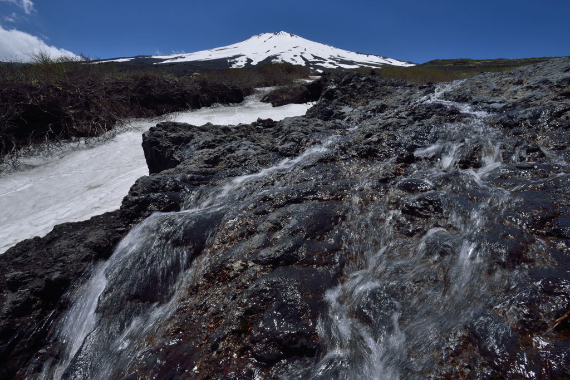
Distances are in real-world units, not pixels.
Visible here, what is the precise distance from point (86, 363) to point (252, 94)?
1813 cm

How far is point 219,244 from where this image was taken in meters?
3.84

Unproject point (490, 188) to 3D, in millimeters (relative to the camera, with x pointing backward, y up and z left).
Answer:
(-4156, 26, -3250)

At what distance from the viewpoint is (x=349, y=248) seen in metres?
3.46

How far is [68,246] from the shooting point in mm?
4070

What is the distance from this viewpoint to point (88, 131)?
10320 mm

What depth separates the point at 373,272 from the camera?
3.16 m

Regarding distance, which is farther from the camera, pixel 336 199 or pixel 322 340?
pixel 336 199

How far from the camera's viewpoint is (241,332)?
8.60 ft

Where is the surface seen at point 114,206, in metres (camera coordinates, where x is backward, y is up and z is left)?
(-6.14, -0.39, 3.98)

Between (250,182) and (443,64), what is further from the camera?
(443,64)

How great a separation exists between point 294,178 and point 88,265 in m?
3.59

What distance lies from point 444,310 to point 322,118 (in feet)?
30.5

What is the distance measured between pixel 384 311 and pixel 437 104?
727 centimetres

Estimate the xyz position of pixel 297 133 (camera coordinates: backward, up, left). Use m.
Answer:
(-7.21, 1.54, -0.34)

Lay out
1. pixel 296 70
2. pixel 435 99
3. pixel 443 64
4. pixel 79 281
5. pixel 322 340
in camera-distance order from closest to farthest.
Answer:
pixel 322 340
pixel 79 281
pixel 435 99
pixel 296 70
pixel 443 64

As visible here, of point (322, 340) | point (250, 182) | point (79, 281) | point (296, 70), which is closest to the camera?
point (322, 340)

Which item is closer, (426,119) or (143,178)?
(143,178)

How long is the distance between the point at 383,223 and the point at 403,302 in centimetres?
130

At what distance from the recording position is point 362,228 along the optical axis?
148 inches

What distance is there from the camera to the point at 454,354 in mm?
2164

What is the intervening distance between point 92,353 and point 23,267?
1957mm

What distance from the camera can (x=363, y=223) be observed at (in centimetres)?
383
